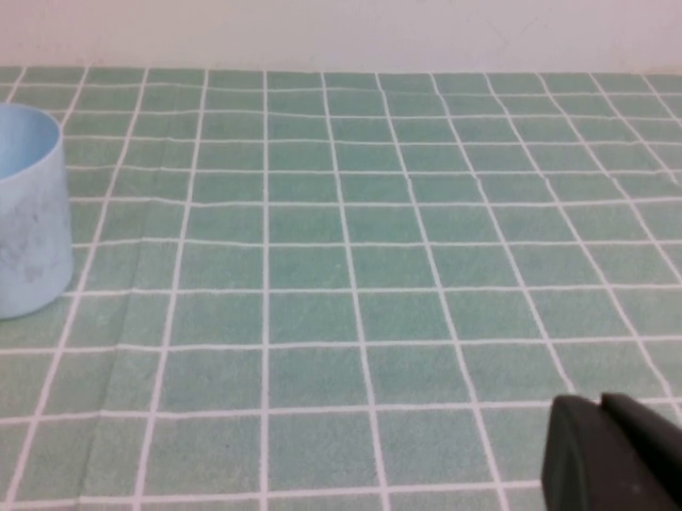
If I drew a straight line from pixel (463, 72) to pixel (550, 195), how long would it be in inches?
Just about 8.1 inches.

Give the depth of the cup relative to the camera. [inches]
If it isn't there, say "null".
Approximately 12.0 inches.

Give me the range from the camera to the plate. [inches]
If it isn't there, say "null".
null

